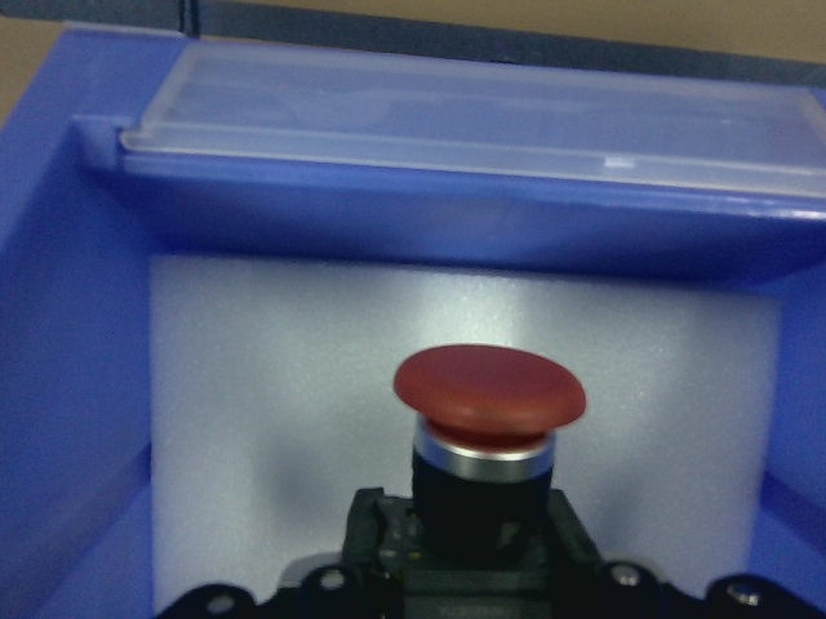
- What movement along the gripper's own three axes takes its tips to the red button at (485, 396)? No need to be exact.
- Approximately 0cm to the right, 4cm up and 3cm back.
